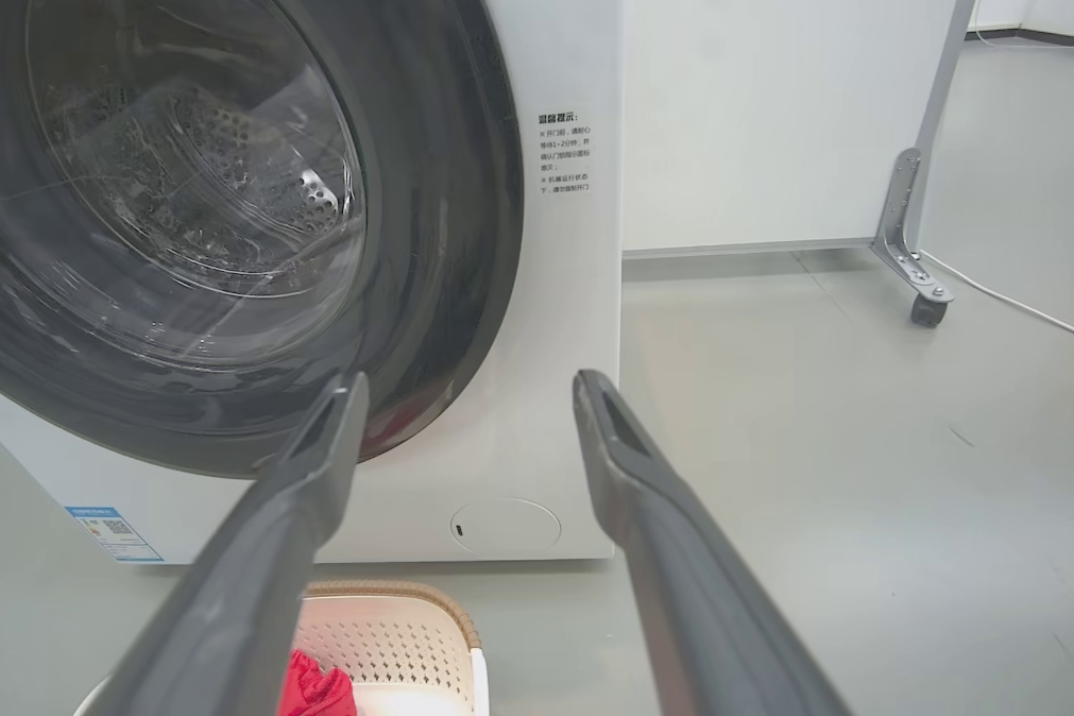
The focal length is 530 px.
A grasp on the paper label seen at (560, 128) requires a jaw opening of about 32 mm.
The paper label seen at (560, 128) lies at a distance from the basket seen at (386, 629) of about 420 mm.
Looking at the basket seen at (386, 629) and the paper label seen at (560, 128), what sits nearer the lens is the paper label.
